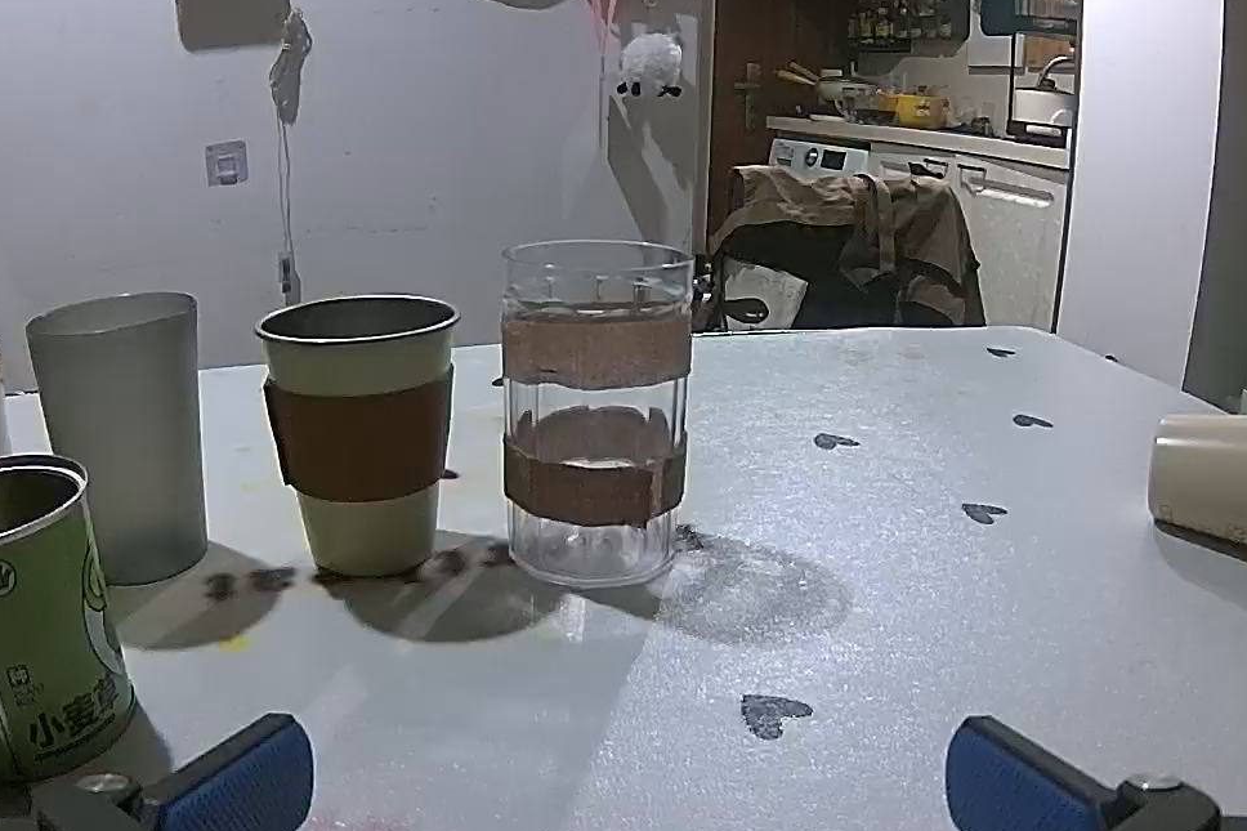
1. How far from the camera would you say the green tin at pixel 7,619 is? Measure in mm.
237mm
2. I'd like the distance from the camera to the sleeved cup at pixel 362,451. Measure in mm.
367mm
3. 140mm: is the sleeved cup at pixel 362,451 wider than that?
no
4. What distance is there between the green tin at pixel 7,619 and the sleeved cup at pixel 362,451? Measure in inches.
6.3in
